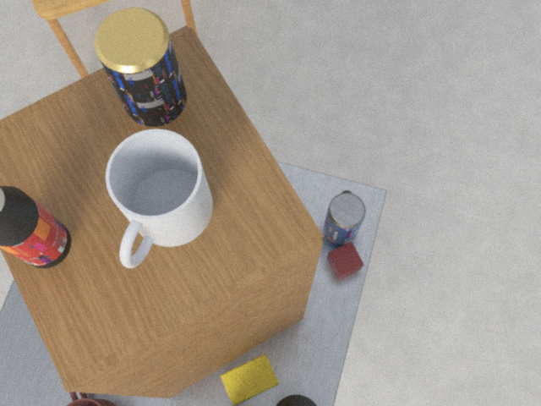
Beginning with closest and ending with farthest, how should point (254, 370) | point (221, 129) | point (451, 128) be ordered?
1. point (221, 129)
2. point (254, 370)
3. point (451, 128)

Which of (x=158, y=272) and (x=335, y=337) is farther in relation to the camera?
(x=335, y=337)

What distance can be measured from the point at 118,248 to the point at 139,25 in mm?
213

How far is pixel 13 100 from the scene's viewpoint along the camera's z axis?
7.176 feet

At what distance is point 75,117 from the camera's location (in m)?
0.67

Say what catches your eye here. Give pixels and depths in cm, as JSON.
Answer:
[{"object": "can", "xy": [141, 65], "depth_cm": 55.5}, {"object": "sponge", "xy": [249, 380], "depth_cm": 112.3}]

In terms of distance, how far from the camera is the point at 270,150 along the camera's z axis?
2118mm

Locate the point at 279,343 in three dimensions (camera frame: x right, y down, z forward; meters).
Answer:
(0.016, 0.256, 1.170)

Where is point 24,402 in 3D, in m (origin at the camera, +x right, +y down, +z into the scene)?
(-0.440, 0.355, 1.145)

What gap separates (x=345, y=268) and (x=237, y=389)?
0.28 meters

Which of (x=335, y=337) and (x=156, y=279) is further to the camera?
(x=335, y=337)

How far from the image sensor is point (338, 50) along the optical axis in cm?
222.7

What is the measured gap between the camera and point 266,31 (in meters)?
2.25

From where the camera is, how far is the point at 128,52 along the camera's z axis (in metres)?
0.56

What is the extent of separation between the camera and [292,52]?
2.23 m

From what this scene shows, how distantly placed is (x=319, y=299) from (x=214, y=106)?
60.7 centimetres

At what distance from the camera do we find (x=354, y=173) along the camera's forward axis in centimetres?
208.9

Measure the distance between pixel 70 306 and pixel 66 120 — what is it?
0.20 metres
